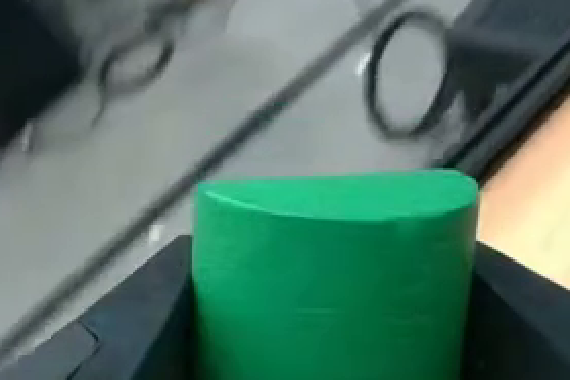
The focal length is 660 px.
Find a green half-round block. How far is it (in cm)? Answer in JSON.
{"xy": [331, 254], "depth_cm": 7.5}
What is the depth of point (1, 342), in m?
1.659
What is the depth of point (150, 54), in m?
2.304
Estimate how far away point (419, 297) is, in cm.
7.8
